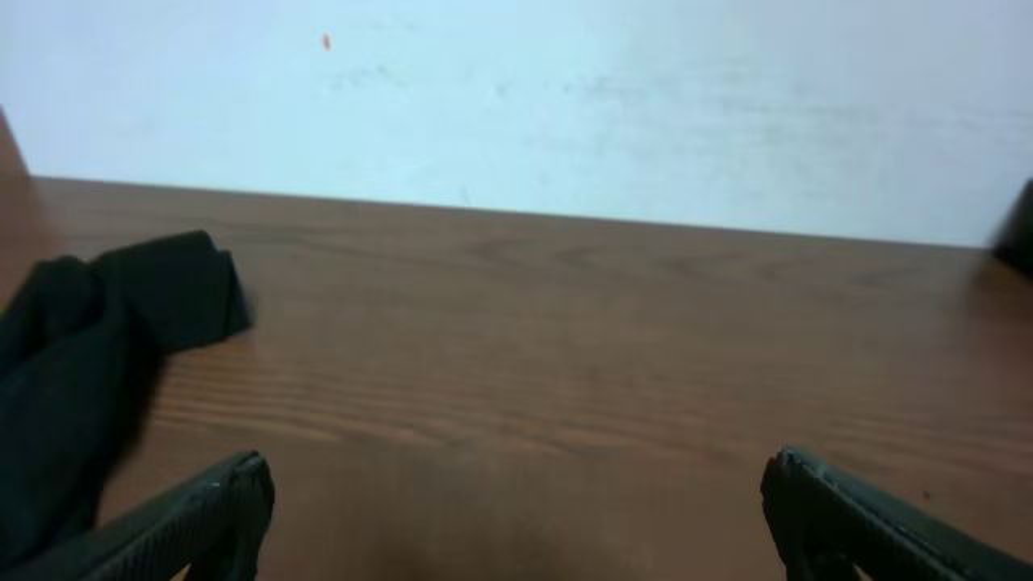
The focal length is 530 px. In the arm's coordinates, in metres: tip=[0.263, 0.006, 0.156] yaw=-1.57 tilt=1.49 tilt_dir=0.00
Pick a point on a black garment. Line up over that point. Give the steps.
Black garment: at (102, 315)
Where the gripper would land: below the image
Error right in the image ~ -0.236 m
Error up in the image ~ 0.187 m
Image right, in the arm's axes = (cos(yaw), sin(yaw)) = (cos(-1.57), sin(-1.57)) = (0.001, -1.000)
Image up, in the arm's axes = (-sin(yaw), cos(yaw)) = (1.000, 0.001)
Move = error right * image right + error up * image up = -0.236 * (0.001, -1.000) + 0.187 * (1.000, 0.001) = (0.187, 0.236) m
Goal = tip + move = (0.263, 0.006) + (0.187, 0.236) = (0.450, 0.242) m
Distance to move = sqrt(0.187**2 + 0.236**2) = 0.301 m
Lined up already (within 0.02 m)? 0.301 >= 0.02, so no
